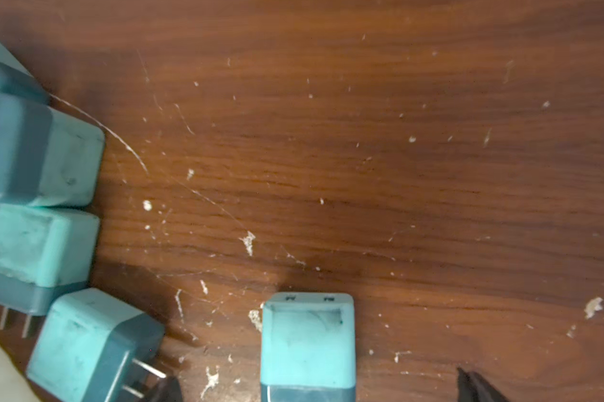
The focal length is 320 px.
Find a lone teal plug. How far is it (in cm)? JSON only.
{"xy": [307, 355], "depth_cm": 13.1}
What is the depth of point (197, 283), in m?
0.17
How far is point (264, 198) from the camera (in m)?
0.16
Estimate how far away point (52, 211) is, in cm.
15.0
